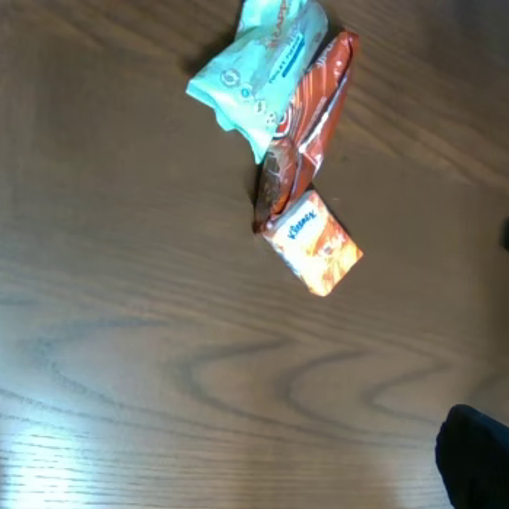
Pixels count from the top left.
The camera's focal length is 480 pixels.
Find the true width of the red wrapper at [292, 161].
Around 1.5 inches.
Need the red wrapper at [292, 161]'s length.
Around 6.4 inches.
